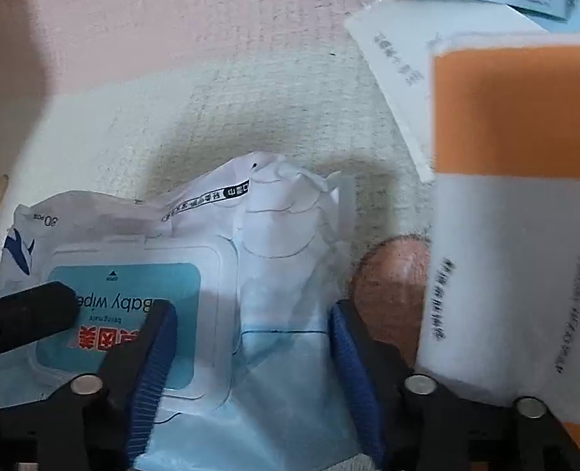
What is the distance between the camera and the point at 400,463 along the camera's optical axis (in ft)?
0.23

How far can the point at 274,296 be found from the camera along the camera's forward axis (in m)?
0.12

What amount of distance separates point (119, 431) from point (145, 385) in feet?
0.06

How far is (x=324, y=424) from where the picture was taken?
10.8cm

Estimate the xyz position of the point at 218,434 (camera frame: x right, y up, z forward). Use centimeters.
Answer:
(-2.0, -6.0, 10.5)

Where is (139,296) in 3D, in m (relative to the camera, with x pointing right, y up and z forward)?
(-0.054, -0.023, 0.133)

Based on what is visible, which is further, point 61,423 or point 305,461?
point 305,461

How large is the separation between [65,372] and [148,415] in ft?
0.24

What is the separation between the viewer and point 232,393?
10.9 centimetres

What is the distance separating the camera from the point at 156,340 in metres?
0.10

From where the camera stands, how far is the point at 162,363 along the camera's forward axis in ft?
0.33

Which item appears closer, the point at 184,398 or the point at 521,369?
the point at 521,369

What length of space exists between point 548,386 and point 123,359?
0.10 meters

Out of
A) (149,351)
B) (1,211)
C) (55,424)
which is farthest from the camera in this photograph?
(1,211)

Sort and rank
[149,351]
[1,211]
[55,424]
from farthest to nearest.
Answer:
[1,211], [149,351], [55,424]

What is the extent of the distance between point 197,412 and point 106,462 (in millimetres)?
47

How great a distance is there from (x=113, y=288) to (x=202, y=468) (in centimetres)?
7.5

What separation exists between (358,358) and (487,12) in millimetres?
156

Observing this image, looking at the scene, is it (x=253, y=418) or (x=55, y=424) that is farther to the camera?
(x=253, y=418)

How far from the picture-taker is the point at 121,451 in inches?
2.48

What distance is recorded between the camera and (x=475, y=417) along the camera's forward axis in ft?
0.24

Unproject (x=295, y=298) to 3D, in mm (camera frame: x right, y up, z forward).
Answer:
(2, -20, 121)

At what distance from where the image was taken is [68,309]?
132 millimetres
